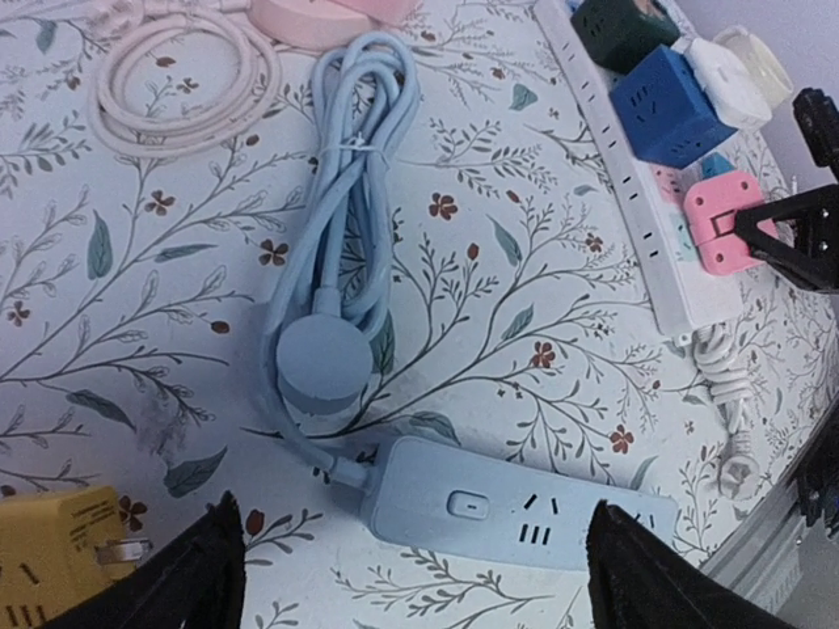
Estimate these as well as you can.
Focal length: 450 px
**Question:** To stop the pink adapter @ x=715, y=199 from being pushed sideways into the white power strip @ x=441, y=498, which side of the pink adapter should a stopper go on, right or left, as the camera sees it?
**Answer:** Left

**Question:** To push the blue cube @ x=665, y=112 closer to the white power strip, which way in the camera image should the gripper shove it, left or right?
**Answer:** Left

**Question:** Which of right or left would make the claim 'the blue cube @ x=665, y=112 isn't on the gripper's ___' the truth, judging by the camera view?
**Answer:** Left

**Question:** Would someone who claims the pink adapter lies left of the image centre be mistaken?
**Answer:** Yes

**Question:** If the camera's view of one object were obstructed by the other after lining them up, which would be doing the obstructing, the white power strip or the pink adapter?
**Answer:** The white power strip

